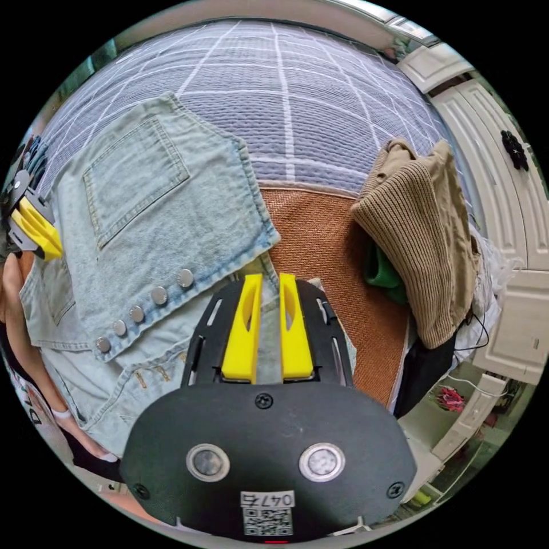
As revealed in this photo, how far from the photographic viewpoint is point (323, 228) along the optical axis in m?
0.169

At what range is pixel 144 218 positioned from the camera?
0.125 metres

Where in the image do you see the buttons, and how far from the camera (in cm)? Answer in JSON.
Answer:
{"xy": [159, 295], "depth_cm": 13.4}

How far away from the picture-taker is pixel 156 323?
0.445 feet

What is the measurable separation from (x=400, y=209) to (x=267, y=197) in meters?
0.135

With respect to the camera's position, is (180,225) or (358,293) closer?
(180,225)

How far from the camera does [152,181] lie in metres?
0.122

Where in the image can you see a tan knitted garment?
(422, 229)

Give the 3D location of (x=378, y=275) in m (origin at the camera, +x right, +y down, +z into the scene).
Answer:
(0.115, -0.004, 0.159)

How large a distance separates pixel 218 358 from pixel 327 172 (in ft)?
0.704

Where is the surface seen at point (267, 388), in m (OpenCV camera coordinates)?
(-0.003, 0.038, 0.048)

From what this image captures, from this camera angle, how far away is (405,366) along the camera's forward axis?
0.728ft

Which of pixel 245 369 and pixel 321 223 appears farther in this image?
pixel 321 223

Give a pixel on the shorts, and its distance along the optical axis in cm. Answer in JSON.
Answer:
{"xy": [154, 211], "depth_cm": 12.7}

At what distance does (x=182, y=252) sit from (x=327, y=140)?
9.03 inches

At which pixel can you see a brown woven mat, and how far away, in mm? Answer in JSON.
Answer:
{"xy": [320, 245], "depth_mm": 168}

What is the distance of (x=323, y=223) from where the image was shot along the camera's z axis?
16.9 centimetres

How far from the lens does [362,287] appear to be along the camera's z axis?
0.601ft

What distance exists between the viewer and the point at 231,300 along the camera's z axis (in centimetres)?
9.3

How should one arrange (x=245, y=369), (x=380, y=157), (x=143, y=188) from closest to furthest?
(x=245, y=369) < (x=143, y=188) < (x=380, y=157)

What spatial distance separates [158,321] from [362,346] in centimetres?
25.2

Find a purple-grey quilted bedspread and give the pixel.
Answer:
[285, 86]
